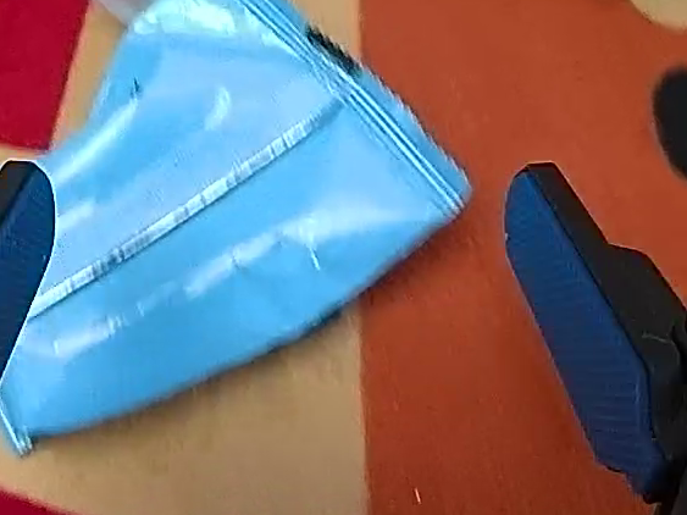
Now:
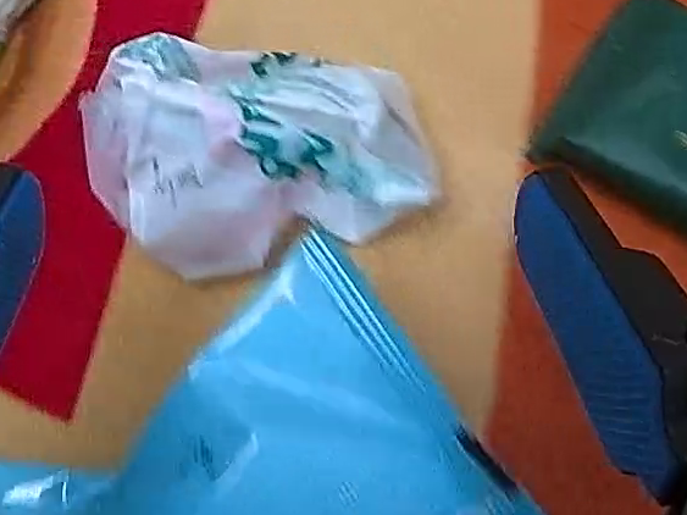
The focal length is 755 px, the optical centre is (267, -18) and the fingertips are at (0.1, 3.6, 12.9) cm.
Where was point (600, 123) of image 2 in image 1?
out of view
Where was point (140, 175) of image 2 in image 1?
out of view
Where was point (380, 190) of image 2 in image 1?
out of view
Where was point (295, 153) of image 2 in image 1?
out of view
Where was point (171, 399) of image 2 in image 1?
[114, 65]
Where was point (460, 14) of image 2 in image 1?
out of view
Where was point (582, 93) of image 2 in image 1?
out of view
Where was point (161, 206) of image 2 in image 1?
out of view
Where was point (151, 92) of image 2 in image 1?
out of view
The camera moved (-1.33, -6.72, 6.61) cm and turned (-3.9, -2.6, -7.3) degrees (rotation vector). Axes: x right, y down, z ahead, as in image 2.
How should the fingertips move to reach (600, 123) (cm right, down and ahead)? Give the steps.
Same point in image 1: out of view, so can't triangulate
Depth by eye ≈ 14.3 cm
Right of the camera ≈ 6.9 cm
Down from the camera ≈ 2.9 cm
Offset = (right, down, depth) − fingertips = (6.9, 2.9, 14.3) − (0.1, 3.6, 12.9) = (6.8, -0.7, 1.4) cm
Would the fingertips close on that exact spot? no
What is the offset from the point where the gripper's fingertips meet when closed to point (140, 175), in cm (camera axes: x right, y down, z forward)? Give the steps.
Same point in image 1: out of view, so can't triangulate
Depth by eye ≈ 13.5 cm
Right of the camera ≈ -2.3 cm
Down from the camera ≈ 3.6 cm
Offset = (right, down, depth) − fingertips = (-2.3, 3.6, 13.5) − (0.1, 3.6, 12.9) = (-2.4, 0.0, 0.6) cm
Would the fingertips close on that exact spot? maybe
